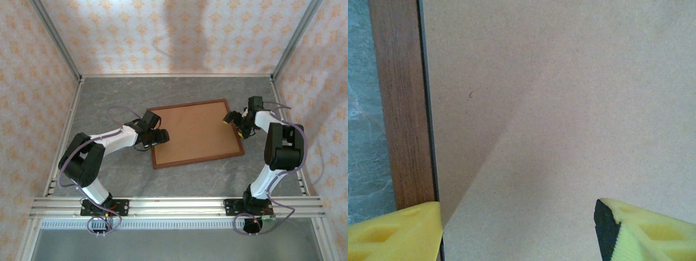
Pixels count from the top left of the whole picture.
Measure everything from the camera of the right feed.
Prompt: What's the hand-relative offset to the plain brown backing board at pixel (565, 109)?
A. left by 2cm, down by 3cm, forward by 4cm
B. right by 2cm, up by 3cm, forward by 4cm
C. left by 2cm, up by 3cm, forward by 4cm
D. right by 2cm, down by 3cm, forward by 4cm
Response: B

